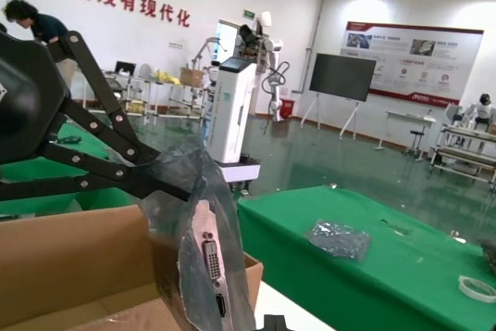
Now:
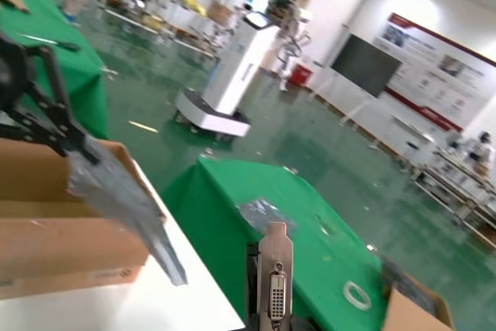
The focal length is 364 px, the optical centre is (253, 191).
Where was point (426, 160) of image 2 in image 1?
[436, 142]
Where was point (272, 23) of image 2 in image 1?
[248, 62]
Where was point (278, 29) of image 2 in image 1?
[255, 65]
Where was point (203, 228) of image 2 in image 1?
[270, 275]
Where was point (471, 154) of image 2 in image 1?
[478, 119]
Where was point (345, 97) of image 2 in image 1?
[335, 112]
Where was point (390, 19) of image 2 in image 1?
[348, 28]
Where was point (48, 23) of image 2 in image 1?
hidden
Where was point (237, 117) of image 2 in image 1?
[244, 161]
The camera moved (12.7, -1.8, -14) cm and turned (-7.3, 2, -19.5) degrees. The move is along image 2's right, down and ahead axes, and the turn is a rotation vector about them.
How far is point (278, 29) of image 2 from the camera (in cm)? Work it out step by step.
Same point in image 1: (255, 65)
Lens distortion: small
With the camera's turn undone = (255, 65) rotated by (7.3, -2, 19.5) degrees = (295, 18)
Shift in x = 295 - 278 = 17 px
Pixels from centre = 295 - 253 = 42 px
Depth = (focal length × move right - pixels from centre × move ahead) / shift = (364 × 12.7 - 42 × (-14)) / 17 = (4622.8 - (-588)) / 17 = 5210.8 / 17 = 306.5 cm
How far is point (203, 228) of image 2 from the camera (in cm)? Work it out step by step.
Same point in image 1: (270, 275)
Lens distortion: small
With the camera's turn undone = (270, 275) rotated by (7.3, -2, 19.5) degrees = (237, 227)
Shift in x = 237 - 203 = 34 px
Pixels from centre = 237 - 253 = -16 px
Depth = (focal length × move right - pixels from centre × move ahead) / shift = (364 × 12.7 - (-16) × (-14)) / 34 = (4622.8 - 224) / 34 = 4398.8 / 34 = 129.4 cm
